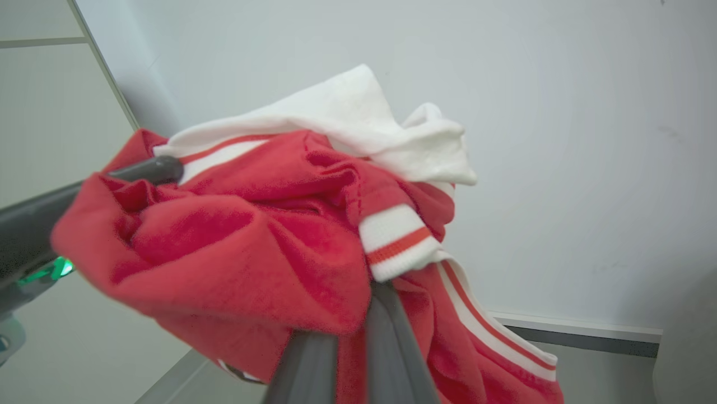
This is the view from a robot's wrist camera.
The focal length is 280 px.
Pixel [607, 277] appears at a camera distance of 47 cm.
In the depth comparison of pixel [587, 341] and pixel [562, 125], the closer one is pixel [562, 125].
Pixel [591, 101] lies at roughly 36 cm from the camera.
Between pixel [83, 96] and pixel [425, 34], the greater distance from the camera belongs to pixel [83, 96].
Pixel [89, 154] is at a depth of 64 cm.
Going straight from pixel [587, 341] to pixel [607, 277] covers 17 cm.
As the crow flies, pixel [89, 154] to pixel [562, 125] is 99 cm.
